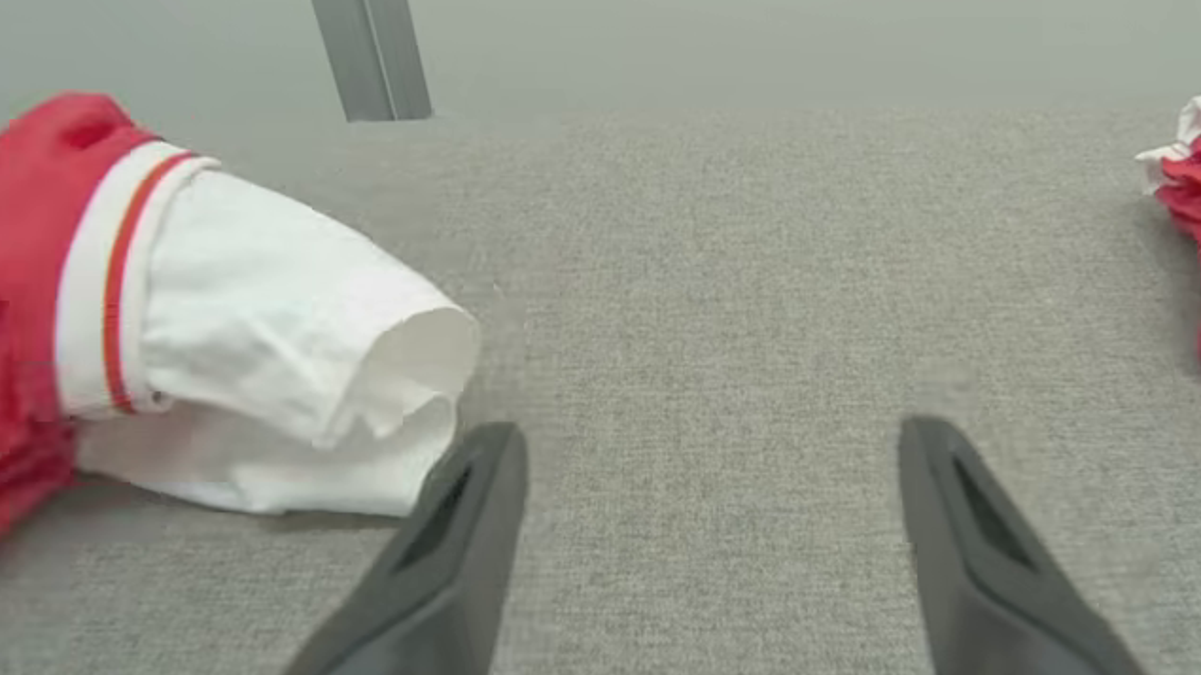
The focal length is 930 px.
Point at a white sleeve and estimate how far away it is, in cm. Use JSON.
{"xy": [301, 345], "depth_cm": 20.0}
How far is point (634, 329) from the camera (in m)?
0.278
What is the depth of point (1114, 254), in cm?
30.3
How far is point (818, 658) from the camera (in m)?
0.192
